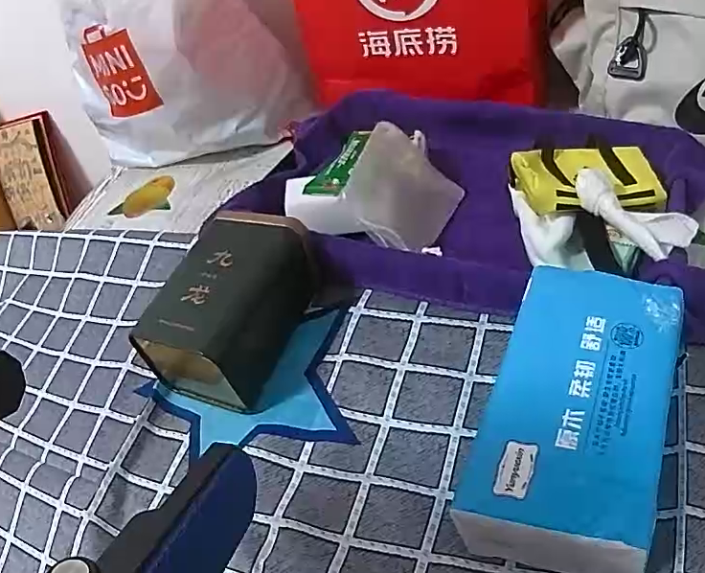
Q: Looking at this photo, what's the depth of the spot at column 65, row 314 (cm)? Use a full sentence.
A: The estimated depth of the spot at column 65, row 314 from the camera is 49.6 centimeters.
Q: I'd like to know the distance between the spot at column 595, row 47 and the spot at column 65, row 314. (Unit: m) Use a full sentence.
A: The real-world distance between the spot at column 595, row 47 and the spot at column 65, row 314 is approximately 0.533 meters.
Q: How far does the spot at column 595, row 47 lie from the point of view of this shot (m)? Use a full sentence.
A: The range from the camera to the spot at column 595, row 47 is 0.461 meters.
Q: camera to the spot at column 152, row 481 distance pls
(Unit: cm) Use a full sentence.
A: From the viewpoint of this photo, the spot at column 152, row 481 is 35.2 centimeters away.
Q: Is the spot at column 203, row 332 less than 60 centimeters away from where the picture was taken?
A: Yep
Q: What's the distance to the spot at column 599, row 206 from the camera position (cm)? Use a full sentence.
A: Along the camera's viewing axis, the spot at column 599, row 206 is 35.1 centimeters out.
